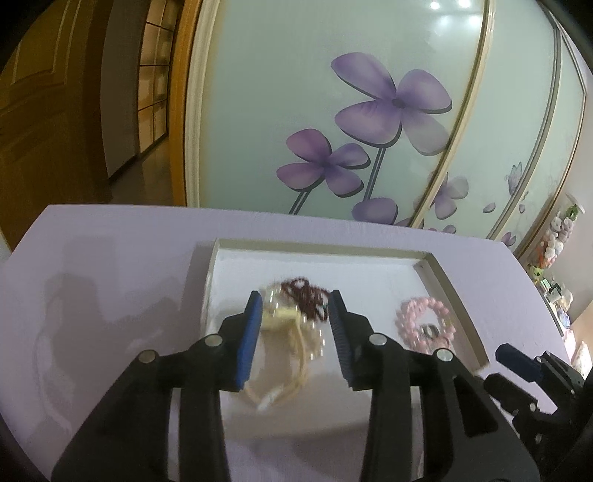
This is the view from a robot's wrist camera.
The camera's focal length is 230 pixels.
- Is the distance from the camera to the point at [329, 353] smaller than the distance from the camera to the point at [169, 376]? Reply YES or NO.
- NO.
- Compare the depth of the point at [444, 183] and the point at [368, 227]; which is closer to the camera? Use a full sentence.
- Checking the point at [444, 183] against the point at [368, 227], the one with less depth is the point at [368, 227].
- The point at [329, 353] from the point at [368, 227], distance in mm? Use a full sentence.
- Taking depth into account, the point at [329, 353] and the point at [368, 227] are 229 millimeters apart.
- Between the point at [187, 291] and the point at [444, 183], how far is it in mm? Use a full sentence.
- Going straight from the point at [444, 183] to the point at [187, 291] covers 938 millimeters.
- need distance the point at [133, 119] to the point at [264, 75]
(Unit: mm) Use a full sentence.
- The distance separating the point at [133, 119] and the point at [264, 75] is roughly 2049 millimeters.
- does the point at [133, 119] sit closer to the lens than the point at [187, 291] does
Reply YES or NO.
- NO.
